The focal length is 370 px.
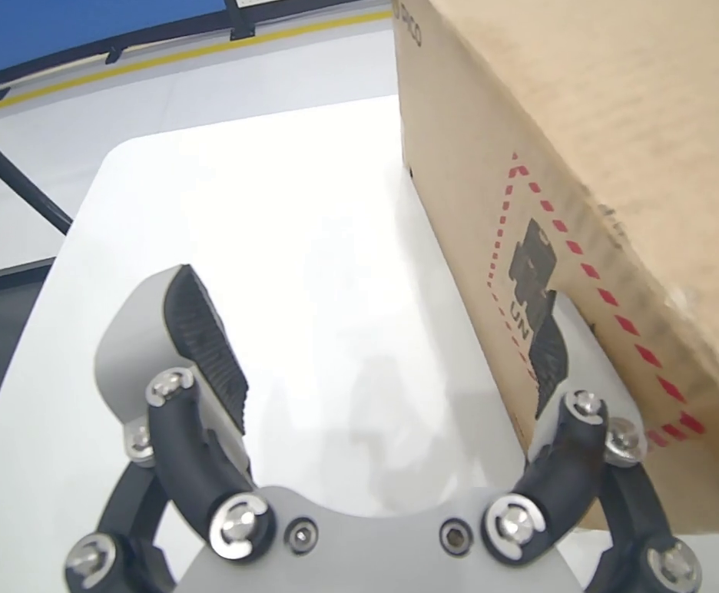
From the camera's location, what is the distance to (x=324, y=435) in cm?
22.6

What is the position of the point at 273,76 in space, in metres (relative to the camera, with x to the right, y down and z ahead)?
(-0.406, -1.028, 1.661)

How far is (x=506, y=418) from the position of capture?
0.215 m

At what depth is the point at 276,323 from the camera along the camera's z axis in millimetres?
272

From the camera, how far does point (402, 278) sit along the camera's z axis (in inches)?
10.84

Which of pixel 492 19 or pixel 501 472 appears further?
pixel 501 472

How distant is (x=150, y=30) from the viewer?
1.881 metres

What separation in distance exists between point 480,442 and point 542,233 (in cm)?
14.3

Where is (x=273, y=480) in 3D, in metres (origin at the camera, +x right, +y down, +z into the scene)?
(-0.049, 0.106, 0.217)

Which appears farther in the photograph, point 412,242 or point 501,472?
point 412,242

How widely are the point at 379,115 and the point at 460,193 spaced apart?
241mm

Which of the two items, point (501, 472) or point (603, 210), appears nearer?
point (603, 210)

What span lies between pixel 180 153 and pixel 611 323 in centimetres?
43.4

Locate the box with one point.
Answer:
[617, 164]

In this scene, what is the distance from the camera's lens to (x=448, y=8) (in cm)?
13.2

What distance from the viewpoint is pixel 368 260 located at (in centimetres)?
28.9

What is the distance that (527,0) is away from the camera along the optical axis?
12.1 centimetres

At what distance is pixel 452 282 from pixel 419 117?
0.115 metres
